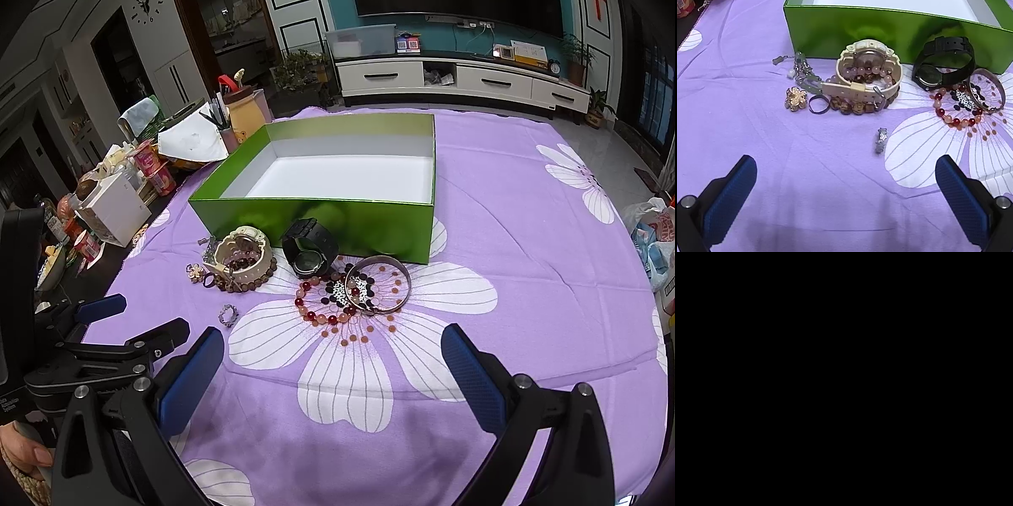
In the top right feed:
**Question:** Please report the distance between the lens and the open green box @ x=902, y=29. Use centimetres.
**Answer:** The camera is separated from the open green box @ x=902, y=29 by 20.1 cm.

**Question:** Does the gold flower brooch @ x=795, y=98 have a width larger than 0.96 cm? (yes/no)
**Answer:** Yes.

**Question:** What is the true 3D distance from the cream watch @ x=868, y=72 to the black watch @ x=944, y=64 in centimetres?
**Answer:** The segment joining the cream watch @ x=868, y=72 and the black watch @ x=944, y=64 has a length of 9.6 cm.

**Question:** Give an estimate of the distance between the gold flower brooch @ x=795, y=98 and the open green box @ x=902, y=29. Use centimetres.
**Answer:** Between the gold flower brooch @ x=795, y=98 and the open green box @ x=902, y=29, the distance is 12.3 cm.

